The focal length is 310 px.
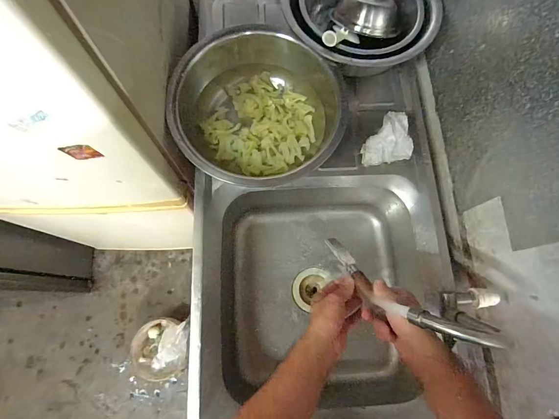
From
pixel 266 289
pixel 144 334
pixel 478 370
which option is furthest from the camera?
pixel 144 334

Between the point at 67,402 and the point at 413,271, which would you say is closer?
the point at 413,271

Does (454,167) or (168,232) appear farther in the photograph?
(168,232)

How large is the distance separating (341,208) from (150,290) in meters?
0.996

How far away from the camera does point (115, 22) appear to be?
487 millimetres

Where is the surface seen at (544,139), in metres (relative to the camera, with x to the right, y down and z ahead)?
(0.371, -0.099, 0.439)

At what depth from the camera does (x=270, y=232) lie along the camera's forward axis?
80.4 centimetres

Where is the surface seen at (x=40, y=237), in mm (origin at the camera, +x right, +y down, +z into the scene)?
(-929, 109, 1216)

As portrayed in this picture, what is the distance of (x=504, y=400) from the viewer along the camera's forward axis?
1.724ft

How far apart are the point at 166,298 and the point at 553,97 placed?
4.635ft

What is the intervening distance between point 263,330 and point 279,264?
0.531 feet

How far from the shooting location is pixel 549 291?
43.3 centimetres

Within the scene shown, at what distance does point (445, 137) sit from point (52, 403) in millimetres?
1685

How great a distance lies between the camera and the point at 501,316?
20.59 inches

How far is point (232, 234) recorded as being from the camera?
778 millimetres

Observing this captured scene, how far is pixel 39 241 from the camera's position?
4.030 ft

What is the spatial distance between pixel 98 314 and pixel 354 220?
1209 millimetres

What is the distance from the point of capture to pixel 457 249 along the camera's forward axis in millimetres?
651

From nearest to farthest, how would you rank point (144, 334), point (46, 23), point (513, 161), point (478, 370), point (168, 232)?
1. point (46, 23)
2. point (513, 161)
3. point (478, 370)
4. point (144, 334)
5. point (168, 232)

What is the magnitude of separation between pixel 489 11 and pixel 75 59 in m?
0.638

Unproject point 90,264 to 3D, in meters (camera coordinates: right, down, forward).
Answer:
(-0.829, 0.242, 1.376)

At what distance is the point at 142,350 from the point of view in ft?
3.997

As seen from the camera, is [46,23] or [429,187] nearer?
[46,23]
